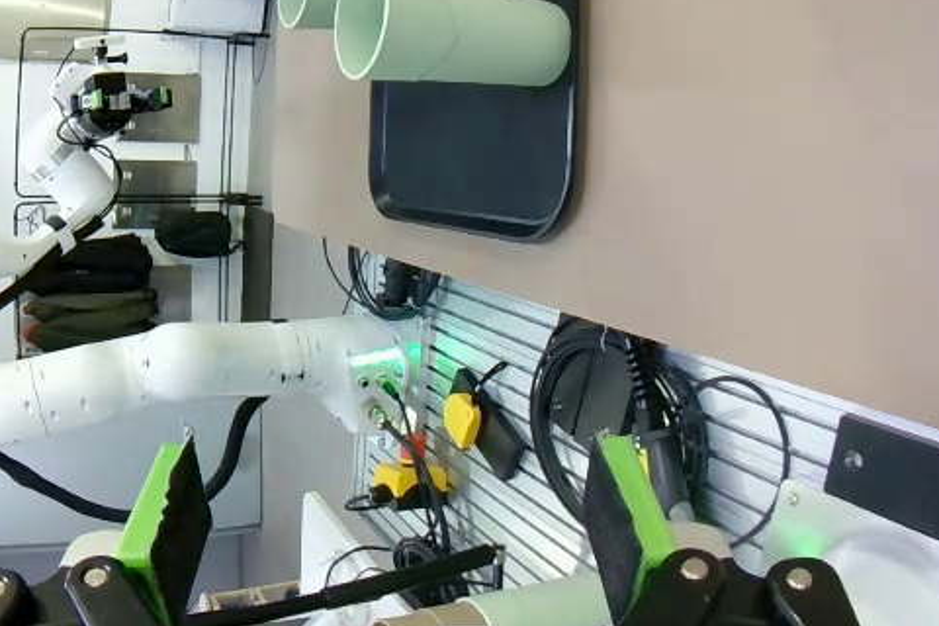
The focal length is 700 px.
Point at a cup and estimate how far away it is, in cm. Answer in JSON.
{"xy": [415, 22], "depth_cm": 42.7}
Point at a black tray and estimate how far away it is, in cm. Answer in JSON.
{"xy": [466, 155], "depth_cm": 63.2}
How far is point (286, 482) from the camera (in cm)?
402.5
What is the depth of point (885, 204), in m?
0.284
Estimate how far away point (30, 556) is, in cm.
377.9
